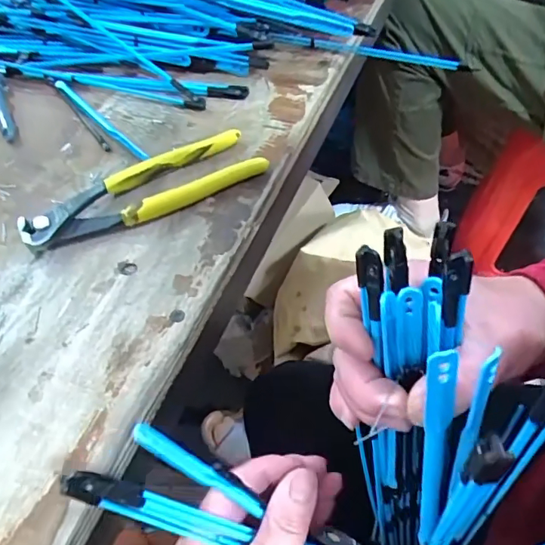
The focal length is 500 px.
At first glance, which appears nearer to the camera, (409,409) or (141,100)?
(409,409)

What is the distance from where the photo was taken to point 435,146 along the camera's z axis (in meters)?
0.882

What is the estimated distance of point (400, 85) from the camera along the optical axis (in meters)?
0.719

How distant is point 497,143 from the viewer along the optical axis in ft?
4.329

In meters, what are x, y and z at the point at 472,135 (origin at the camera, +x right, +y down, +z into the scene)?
(0.500, -0.343, 1.249)

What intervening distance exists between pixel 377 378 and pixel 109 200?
225mm

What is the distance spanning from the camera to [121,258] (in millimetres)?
317

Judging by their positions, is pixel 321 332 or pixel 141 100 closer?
pixel 141 100

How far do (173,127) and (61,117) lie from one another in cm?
10.0

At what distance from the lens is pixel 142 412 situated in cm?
25.6

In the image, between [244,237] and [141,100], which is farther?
[141,100]

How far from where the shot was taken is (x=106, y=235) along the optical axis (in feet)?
1.072

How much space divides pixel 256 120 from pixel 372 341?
0.245 meters

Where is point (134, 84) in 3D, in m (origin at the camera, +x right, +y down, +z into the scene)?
(-0.120, -0.164, 0.435)

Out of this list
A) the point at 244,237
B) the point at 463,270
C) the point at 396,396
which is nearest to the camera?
the point at 463,270

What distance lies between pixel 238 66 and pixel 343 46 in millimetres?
96

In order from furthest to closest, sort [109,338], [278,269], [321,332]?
[278,269], [321,332], [109,338]

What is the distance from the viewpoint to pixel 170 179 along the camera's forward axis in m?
0.367

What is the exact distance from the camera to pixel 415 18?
716 millimetres

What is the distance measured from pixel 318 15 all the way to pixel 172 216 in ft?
0.745

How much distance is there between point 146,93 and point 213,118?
7.3 cm

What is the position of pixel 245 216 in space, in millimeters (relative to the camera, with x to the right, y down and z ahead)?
(-18, -37, 332)

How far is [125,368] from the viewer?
0.266m
